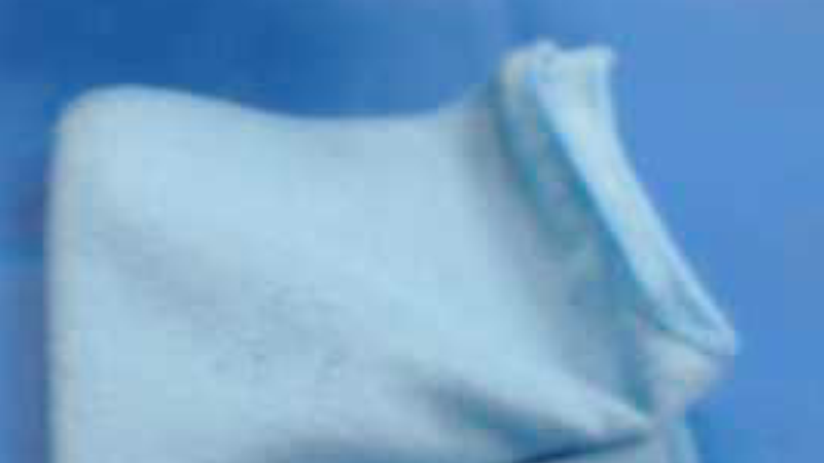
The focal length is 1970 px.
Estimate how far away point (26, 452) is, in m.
0.432
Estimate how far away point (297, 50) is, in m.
0.543
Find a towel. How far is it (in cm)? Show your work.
Location: (344, 334)
Edge pixels: (48, 338), (693, 272)
Size in the image = sqrt((693 - 48)^2 + (338 - 272)^2) = 648 px
Physical size ≈ 14.6 cm
Depth = focal length * physical size / size in the image = 1970 * 14.6 / 648 = 44.4 cm
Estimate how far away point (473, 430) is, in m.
0.418
